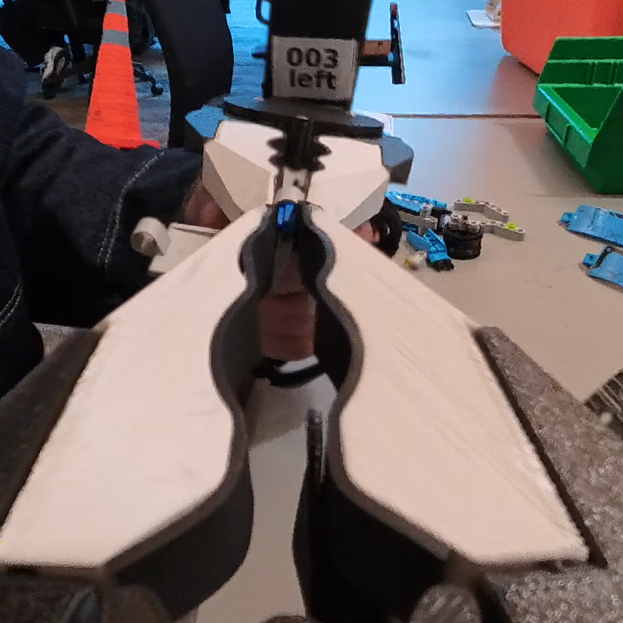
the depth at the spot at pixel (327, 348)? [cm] Somewhere near 10.7 cm.
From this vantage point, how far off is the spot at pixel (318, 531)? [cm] I'd say 26.5 cm.
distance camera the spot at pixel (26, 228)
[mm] I'd estimate 411 mm.
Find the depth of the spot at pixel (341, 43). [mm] 269 mm, roughly.
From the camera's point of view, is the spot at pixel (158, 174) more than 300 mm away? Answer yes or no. yes
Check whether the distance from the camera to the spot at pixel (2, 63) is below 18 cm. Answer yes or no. no
